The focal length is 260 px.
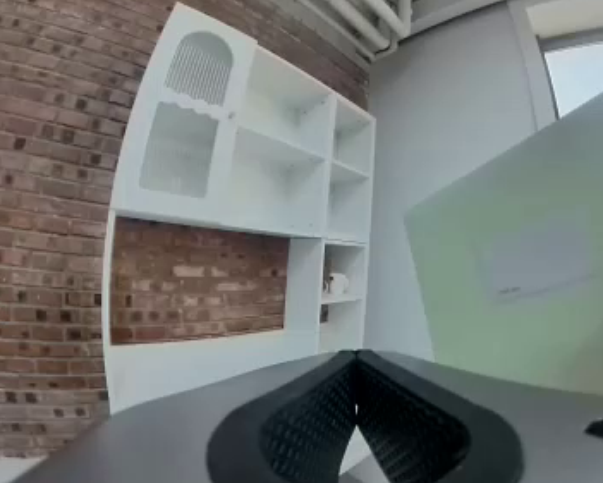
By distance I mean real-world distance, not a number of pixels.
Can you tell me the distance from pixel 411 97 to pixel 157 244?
5.340 ft

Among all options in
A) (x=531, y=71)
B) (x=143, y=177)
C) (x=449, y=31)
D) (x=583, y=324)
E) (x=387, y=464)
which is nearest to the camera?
(x=387, y=464)

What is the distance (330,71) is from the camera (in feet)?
4.863

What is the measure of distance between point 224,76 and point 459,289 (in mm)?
901

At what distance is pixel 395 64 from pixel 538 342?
201.4cm

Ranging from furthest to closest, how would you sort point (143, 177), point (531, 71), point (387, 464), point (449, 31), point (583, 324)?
point (449, 31) → point (531, 71) → point (143, 177) → point (583, 324) → point (387, 464)

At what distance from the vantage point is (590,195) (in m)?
0.107

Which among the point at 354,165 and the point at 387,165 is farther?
the point at 387,165

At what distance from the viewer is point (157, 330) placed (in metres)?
0.956

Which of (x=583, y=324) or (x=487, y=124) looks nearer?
(x=583, y=324)

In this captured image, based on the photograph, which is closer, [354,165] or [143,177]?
[143,177]

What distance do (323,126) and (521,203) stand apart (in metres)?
1.037

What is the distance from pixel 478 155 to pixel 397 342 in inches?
44.67

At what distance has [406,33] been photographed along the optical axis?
1204mm

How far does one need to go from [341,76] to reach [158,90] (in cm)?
130.6

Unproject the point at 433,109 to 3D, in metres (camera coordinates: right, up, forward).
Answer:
(0.764, 0.799, 1.298)

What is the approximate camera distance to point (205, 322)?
42.27 inches

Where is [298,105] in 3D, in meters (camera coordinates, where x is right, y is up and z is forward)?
(-0.034, 0.652, 1.169)

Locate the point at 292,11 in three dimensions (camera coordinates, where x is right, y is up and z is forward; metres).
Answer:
(-0.115, 1.384, 1.263)

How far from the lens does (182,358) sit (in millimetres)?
904

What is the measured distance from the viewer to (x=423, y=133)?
1.348m

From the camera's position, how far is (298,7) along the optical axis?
125.4cm

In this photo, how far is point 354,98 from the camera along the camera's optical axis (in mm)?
1627
